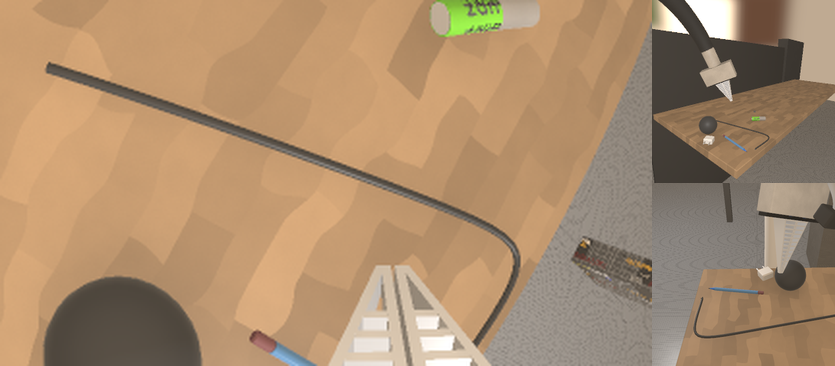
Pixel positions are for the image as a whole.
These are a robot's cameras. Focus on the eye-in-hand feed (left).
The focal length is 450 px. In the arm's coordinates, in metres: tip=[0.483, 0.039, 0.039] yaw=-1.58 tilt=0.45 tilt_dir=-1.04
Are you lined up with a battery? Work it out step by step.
Battery: pixel (482, 14)
Going straight down, the gripper lands at: (277, 190)
Error right in the image ≈ 0.110 m
Error up in the image ≈ 0.096 m
Image right, in the arm's axes = (cos(yaw), sin(yaw)) = (cos(-1.58), sin(-1.58)) = (-0.009, -1.000)
Image up, in the arm's axes = (-sin(yaw), cos(yaw)) = (1.000, -0.009)
Move = error right × image right + error up × image up = 0.110 × (-0.009, -1.000) + 0.096 × (1.000, -0.009) = (0.095, -0.111) m
Target = tip + move = (0.483, 0.039) + (0.095, -0.111) = (0.578, -0.072) m
Length of the move = √(0.095² + (-0.111)²) = 0.146 m
Lined up (within 0.02 m)? 0.146 ≥ 0.02, so no
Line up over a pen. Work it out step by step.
Pen: pixel (287, 355)
Going straight down, the gripper lands at: (277, 190)
Error right in the image ≈ -0.001 m
Error up in the image ≈ -0.091 m
Image right, in the arm's axes = (cos(yaw), sin(yaw)) = (cos(-1.58), sin(-1.58)) = (-0.009, -1.000)
Image up, in the arm's axes = (-sin(yaw), cos(yaw)) = (1.000, -0.009)
Move = error right × image right + error up × image up = -0.001 × (-0.009, -1.000) + (-0.091) × (1.000, -0.009) = (-0.091, 0.002) m
Target = tip + move = (0.483, 0.039) + (-0.091, 0.002) = (0.392, 0.041) m
Length of the move = √((-0.091)² + 0.002²) = 0.091 m
Lined up before moving (within 0.02 m)? 0.091 ≥ 0.02, so no
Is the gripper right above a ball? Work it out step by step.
Ball: pixel (122, 359)
Going straight down, the gripper lands at: (277, 190)
Error right in the image ≈ -0.080 m
Error up in the image ≈ -0.045 m
Image right, in the arm's axes = (cos(yaw), sin(yaw)) = (cos(-1.58), sin(-1.58)) = (-0.009, -1.000)
Image up, in the arm's axes = (-sin(yaw), cos(yaw)) = (1.000, -0.009)
Move = error right × image right + error up × image up = -0.080 × (-0.009, -1.000) + (-0.045) × (1.000, -0.009) = (-0.044, 0.080) m
Target = tip + move = (0.483, 0.039) + (-0.044, 0.080) = (0.439, 0.119) m
Length of the move = √((-0.044)² + 0.080²) = 0.091 m
Lined up (within 0.02 m)? 0.091 ≥ 0.02, so no
